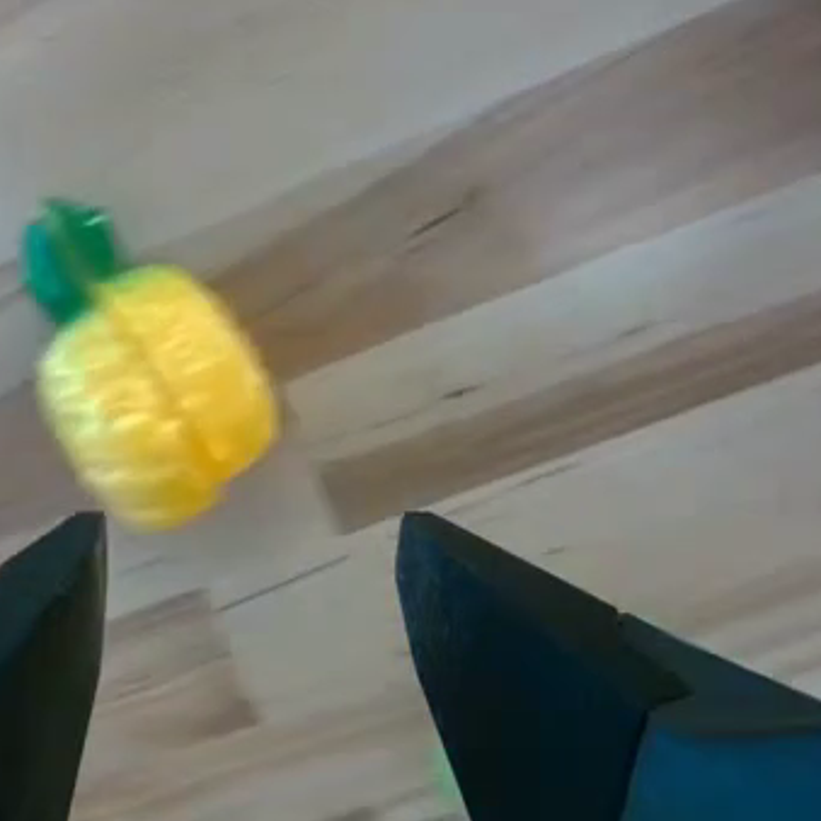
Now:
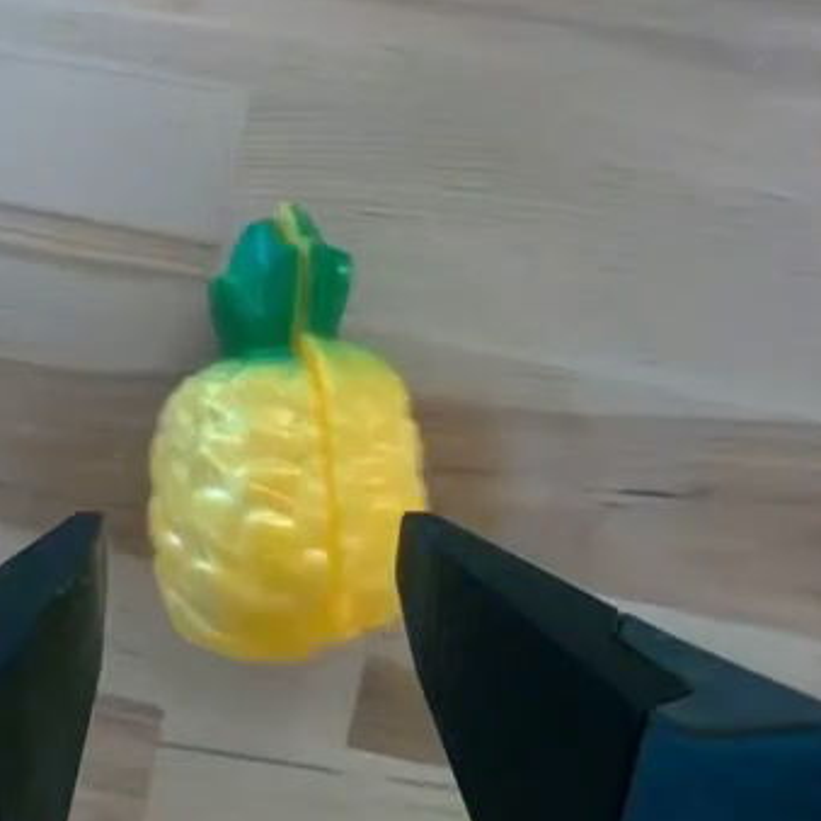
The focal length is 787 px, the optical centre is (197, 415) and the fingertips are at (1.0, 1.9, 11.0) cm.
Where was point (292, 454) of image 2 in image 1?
[119, 372]
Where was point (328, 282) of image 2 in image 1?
[93, 237]
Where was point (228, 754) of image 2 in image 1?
[264, 591]
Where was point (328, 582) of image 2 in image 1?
[189, 438]
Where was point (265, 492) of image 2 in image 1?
[116, 407]
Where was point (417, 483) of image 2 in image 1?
[228, 333]
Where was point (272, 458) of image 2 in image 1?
[109, 383]
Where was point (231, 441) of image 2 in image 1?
[77, 389]
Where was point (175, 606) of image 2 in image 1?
[119, 516]
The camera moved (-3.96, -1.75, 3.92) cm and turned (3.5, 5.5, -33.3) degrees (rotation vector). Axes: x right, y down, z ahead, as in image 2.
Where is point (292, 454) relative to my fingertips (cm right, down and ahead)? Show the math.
Match in image 1: (119, 372)
Lens distortion: small
Without the rotation = (119, 372) rotated by (-3.5, -5.5, 33.3) degrees = (70, 360)
Shift in x = 70 - 292 = -222 px
Pixels from centre = 70 - 197 = -127 px
Depth = (focal length × move right - pixels from centre × move ahead) / shift = (787 × (-3.96) - (-127) × 3.92) / (-222) = (-3116.52 - (-497.84)) / (-222) = -2618.68 / (-222) = 11.8 cm
Right of the camera = (x - centre x) × depth / focal length = (292 - 197) × 11.8 / 787 = 1.4 cm
Down from the camera = (y - centre y) × depth / focal length = (454 - 415) × 11.8 / 787 = 0.6 cm
Offset = (right, down, depth) - fingertips = (1.4, 0.6, 11.8) - (1.0, 1.9, 11.0) = (0.4, -1.3, 0.8) cm
Would the fingertips close on that exact spot? maybe
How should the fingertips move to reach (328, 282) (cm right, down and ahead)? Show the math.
Match in image 1: (93, 237)
Lens distortion: small
Without the rotation = (93, 237) rotated by (-3.5, -5.5, 33.3) degrees = (123, 234)
Shift in x = 123 - 328 = -205 px
Pixels from centre = 123 - 197 = -74 px
Depth = (focal length × move right - pixels from centre × move ahead) / shift = (787 × (-3.96) - (-74) × 3.92) / (-205) = (-3116.52 - (-290.08)) / (-205) = -2826.44 / (-205) = 13.8 cm
Right of the camera = (x - centre x) × depth / focal length = (328 - 197) × 13.8 / 787 = 2.3 cm
Down from the camera = (y - centre y) × depth / focal length = (282 - 415) × 13.8 / 787 = -2.3 cm
Offset = (right, down, depth) - fingertips = (2.3, -2.3, 13.8) - (1.0, 1.9, 11.0) = (1.3, -4.2, 2.8) cm
Would the fingertips close on that exact spot? no
